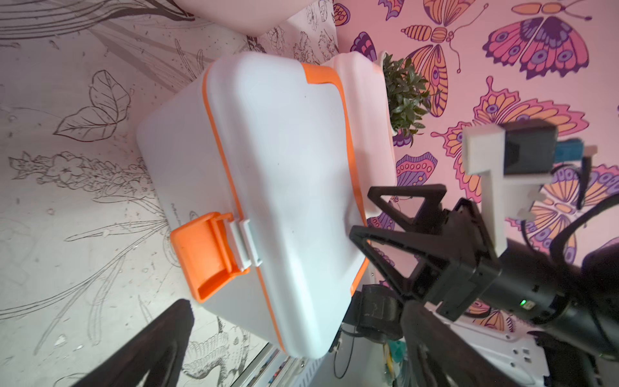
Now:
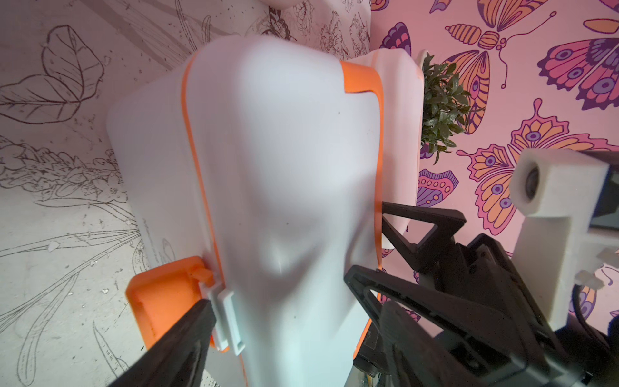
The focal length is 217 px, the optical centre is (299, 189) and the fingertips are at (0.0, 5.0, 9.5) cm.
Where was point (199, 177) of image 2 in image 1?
[218, 146]
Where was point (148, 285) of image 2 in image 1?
[187, 232]
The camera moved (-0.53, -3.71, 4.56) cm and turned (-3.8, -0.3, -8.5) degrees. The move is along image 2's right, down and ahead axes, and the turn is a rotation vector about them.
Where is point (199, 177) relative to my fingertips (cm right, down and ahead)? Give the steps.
Match in image 1: (218, 146)
Lens distortion: small
With the camera's turn undone = (218, 146) rotated by (3.8, 0.3, 8.5) degrees = (226, 119)
Shift in y = 119 - 177 = -58 px
Pixels from centre = 119 - 189 = -70 px
Depth = (focal length · move down - pixels from centre · move ahead) / shift = (217 · (-3.71) - (-70) · 4.56) / (-58) = (-805.07 - (-319.2)) / (-58) = -485.87 / (-58) = 8.4 cm
Right of the camera = (x - centre x) · depth / focal length = (199 - 299) · 8.4 / 217 = -3.9 cm
Down from the camera = (y - centre y) · depth / focal length = (177 - 189) · 8.4 / 217 = -0.5 cm
Offset = (right, down, depth) - fingertips = (-3.9, -0.5, 8.4) - (0.0, 5.0, 9.5) = (-3.9, -5.5, -1.1) cm
Between the fingers? no
